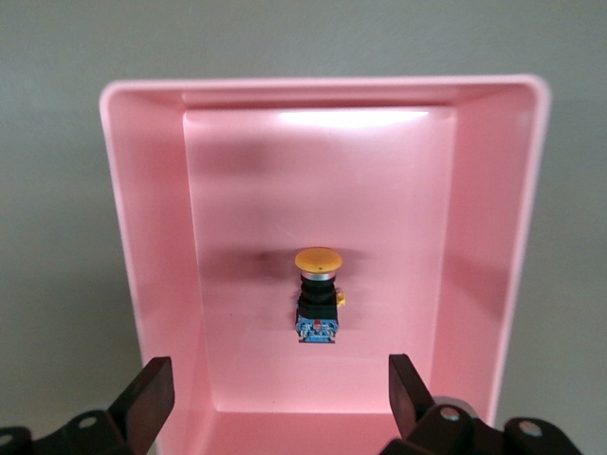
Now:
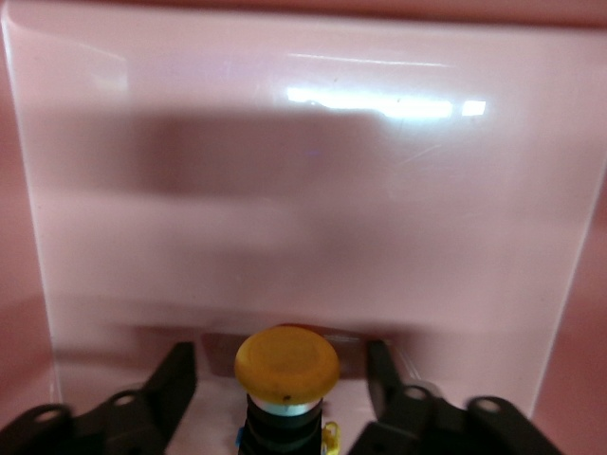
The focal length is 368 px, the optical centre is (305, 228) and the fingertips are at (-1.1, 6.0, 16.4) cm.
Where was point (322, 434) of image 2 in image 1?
[336, 294]
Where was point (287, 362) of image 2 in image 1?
[318, 257]
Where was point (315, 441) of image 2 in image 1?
[333, 296]
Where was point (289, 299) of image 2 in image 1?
[315, 234]
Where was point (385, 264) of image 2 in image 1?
[359, 215]
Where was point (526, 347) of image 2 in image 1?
[430, 257]
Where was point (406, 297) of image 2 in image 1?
[370, 231]
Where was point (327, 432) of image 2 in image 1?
[338, 293]
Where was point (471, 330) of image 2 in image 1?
[403, 248]
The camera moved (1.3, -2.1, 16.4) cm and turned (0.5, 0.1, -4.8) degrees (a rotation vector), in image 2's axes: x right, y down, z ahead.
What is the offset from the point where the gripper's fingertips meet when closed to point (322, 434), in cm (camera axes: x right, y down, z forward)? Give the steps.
Match in image 1: (336, 294)
Lens distortion: small
With the camera's turn undone = (336, 294) rotated by (-0.5, -0.1, 4.8) degrees = (330, 300)
Shift in y = 300 - 434 = -134 px
Pixels from centre = 300 - 228 = 72 px
Depth = (focal length * move down - pixels from centre * move ahead) / shift = (368 * (-2.1) - 72 * 16.4) / (-134) = (-772.8 - 1180.8) / (-134) = -1953.6 / (-134) = 14.6 cm
Right of the camera = (x - centre x) * depth / focal length = (322 - 305) * 14.6 / 368 = 0.7 cm
Down from the camera = (y - centre y) * depth / focal length = (434 - 228) * 14.6 / 368 = 8.2 cm
Offset = (right, down, depth) - fingertips = (0.7, 8.2, 14.6) - (-1.1, 6.0, 16.4) = (1.8, 2.2, -1.8) cm
Is that point where the fingertips would close? no
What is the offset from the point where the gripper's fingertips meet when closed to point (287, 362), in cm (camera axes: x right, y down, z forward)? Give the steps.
Match in image 1: (318, 257)
Lens distortion: small
With the camera's turn undone = (318, 257) rotated by (-0.5, -0.1, 4.8) degrees = (315, 261)
Shift in y = 261 - 362 = -101 px
Pixels from centre = 261 - 228 = 33 px
Depth = (focal length * move down - pixels from centre * move ahead) / shift = (368 * (-2.1) - 33 * 16.4) / (-101) = (-772.8 - 541.2) / (-101) = -1314 / (-101) = 13.0 cm
Right of the camera = (x - centre x) * depth / focal length = (287 - 305) * 13.0 / 368 = -0.6 cm
Down from the camera = (y - centre y) * depth / focal length = (362 - 228) * 13.0 / 368 = 4.7 cm
Offset = (right, down, depth) - fingertips = (-0.6, 4.7, 13.0) - (-1.1, 6.0, 16.4) = (0.5, -1.3, -3.4) cm
Is that point where the fingertips would close? maybe
